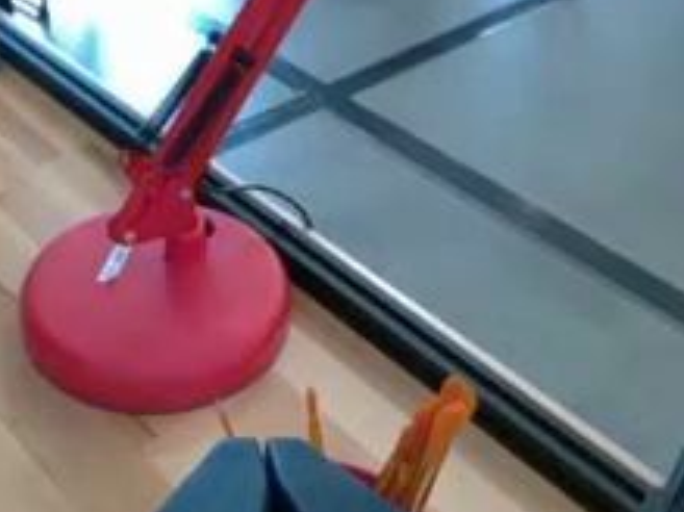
What margin of depth does the surface at (226, 157) have over the surface at (142, 245)? Tell me briefly. 5 feet more distance.
What depth does the camera see the surface at (217, 213) at? Tell me briefly. Roughly 2 feet.
Camera-to-surface at (619, 4) range? Tell me briefly. Its depth is about 9 feet.
Give me the depth of the surface at (591, 301). Tell me briefly. Somewhere near 6 feet.
